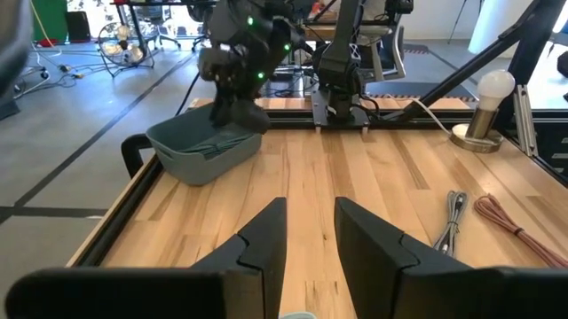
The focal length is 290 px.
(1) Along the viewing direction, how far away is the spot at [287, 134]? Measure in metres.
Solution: 0.668
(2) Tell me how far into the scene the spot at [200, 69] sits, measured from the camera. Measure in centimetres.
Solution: 43.1
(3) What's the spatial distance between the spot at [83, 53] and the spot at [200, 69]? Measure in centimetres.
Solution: 468.8
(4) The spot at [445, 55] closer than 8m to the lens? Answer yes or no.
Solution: yes
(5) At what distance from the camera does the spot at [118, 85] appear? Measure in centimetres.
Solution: 337.1
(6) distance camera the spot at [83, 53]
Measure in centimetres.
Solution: 399.4
